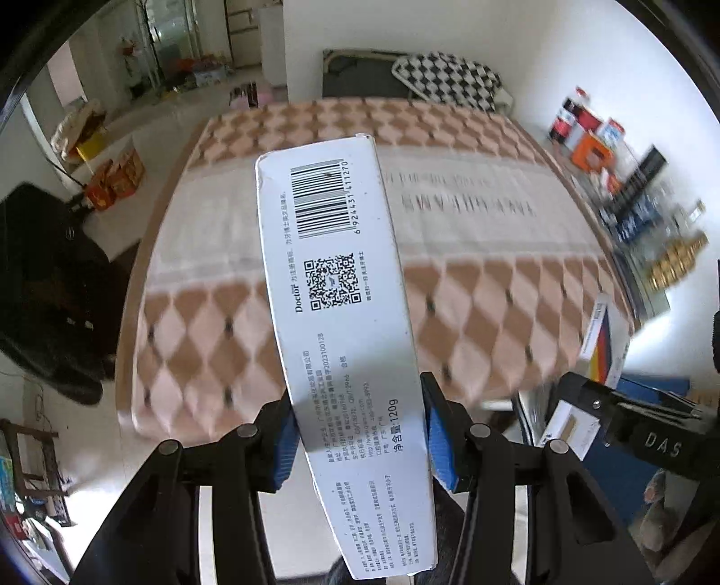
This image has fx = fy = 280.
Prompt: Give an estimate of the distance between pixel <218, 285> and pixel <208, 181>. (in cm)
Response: Around 24.7 centimetres, point to point.

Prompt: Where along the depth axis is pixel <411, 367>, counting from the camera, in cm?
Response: That's 9.3 centimetres.

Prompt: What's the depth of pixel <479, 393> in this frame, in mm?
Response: Looks like 306 millimetres.

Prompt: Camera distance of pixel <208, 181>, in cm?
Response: The depth is 42.5 centimetres.

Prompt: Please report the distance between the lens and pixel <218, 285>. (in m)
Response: Maybe 0.338 metres.

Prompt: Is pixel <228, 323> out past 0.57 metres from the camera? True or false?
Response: False.

